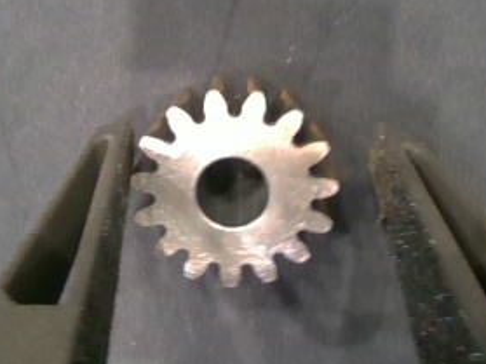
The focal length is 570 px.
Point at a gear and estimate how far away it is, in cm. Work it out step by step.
Pixel: (230, 140)
Opposite edges: (166, 117), (307, 259)
Span in the image = sqrt((307 - 166)^2 + (259 - 117)^2) = 200 px
Actual span ≈ 4.6 cm
Distance = focal length * actual span / span in the image = 570 * 4.6 / 200 = 13.1 cm
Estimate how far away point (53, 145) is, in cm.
13.9
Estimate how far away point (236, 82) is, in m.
0.132
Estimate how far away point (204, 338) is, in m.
0.152
